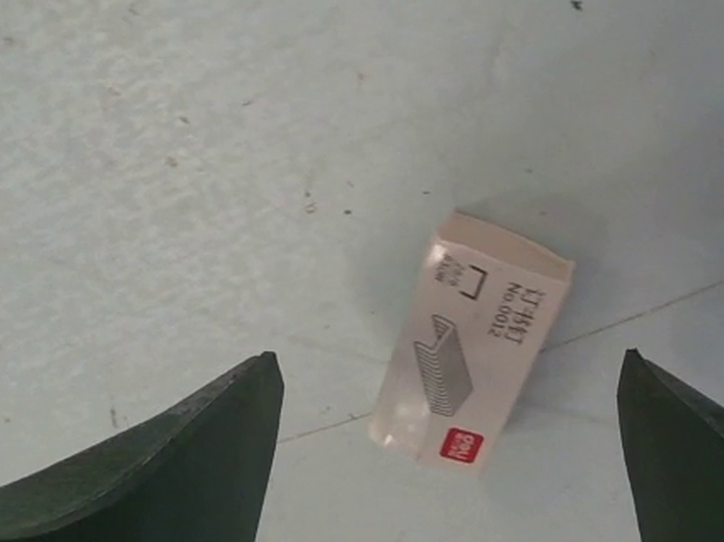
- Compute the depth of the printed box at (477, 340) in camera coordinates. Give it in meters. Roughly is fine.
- 0.15m
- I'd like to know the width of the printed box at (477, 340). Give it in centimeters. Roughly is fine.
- 3cm
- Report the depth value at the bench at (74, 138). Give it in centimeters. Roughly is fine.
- 17cm
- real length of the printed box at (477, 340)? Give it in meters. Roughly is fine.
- 0.06m
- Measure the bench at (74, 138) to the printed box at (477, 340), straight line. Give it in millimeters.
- 104mm
